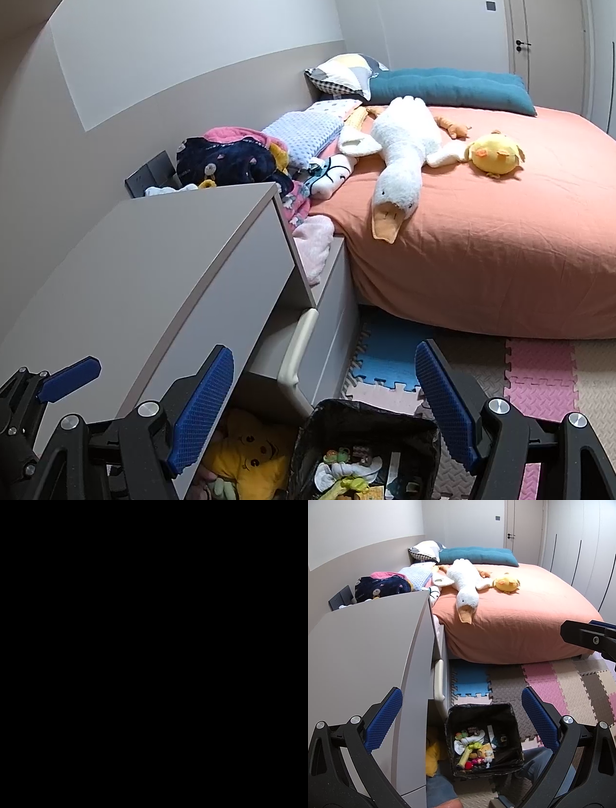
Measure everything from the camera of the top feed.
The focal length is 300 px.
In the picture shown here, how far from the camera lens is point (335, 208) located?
2.928ft

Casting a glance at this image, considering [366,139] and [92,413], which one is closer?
[92,413]

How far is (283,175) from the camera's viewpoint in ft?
2.626

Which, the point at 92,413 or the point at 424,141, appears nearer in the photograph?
the point at 92,413

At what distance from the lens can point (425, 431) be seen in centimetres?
57.4

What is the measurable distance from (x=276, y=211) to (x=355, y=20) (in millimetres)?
2715

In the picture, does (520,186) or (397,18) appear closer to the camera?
(520,186)

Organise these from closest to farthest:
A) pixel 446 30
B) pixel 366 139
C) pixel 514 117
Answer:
pixel 366 139 → pixel 514 117 → pixel 446 30

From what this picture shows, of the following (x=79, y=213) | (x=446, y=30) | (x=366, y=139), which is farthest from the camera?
(x=446, y=30)

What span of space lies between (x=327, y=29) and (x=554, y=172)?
2033 mm

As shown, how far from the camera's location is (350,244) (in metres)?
0.866

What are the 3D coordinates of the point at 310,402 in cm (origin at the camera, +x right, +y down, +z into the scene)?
(0.3, 37.7, 67.6)

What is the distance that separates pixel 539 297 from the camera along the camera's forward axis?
707 mm

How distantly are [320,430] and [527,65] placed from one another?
3.232 meters

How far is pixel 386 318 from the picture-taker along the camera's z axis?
3.589 ft

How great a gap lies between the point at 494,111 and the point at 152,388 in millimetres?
1959

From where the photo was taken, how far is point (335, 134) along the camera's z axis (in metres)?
1.112

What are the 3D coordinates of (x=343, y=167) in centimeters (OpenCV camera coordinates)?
(11.8, -28.6, 100.0)

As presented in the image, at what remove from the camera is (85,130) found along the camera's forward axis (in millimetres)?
554

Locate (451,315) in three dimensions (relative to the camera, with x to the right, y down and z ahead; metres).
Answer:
(0.467, 0.209, 0.884)

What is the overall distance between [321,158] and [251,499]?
112.3 cm

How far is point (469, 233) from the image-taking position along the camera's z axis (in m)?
0.734

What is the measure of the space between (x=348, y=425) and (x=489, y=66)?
3.012m
